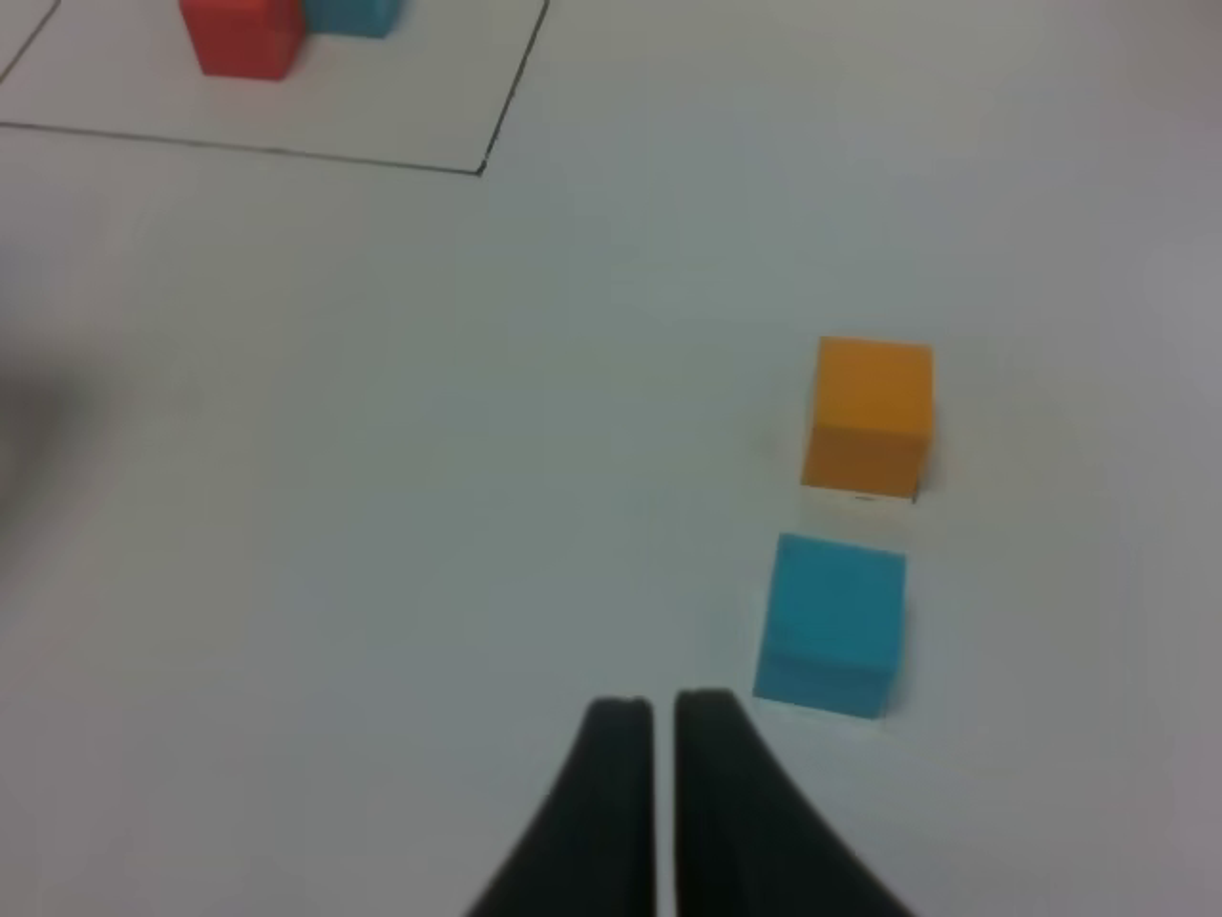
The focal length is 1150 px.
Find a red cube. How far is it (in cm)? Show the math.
Position in the image: (249, 39)
Opposite edges: (191, 40), (302, 40)
Apparent size = 302 - 191 = 111 px
Real size ≈ 5.0 cm
Distance from the camera = focal length · real size / apparent size = 1150 · 5.0 / 111 = 51.8 cm
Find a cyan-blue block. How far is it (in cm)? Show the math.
Position in the image: (833, 631)
Opposite edges: (820, 707), (849, 546)
Apparent size = √((849 - 820)² + (707 - 546)²) = 164 px
Real size ≈ 5.3 cm
Distance from the camera = focal length · real size / apparent size = 1150 · 5.3 / 164 = 37.2 cm
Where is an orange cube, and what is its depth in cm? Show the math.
Position in the image: (871, 428)
Opposite edges: (862, 491), (881, 343)
Apparent size = √((881 - 862)² + (491 - 343)²) = 149 px
Real size ≈ 5.4 cm
Distance from the camera = focal length · real size / apparent size = 1150 · 5.4 / 149 = 41.7 cm
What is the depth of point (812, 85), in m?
0.558
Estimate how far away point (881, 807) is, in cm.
35.4
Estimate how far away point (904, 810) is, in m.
0.354
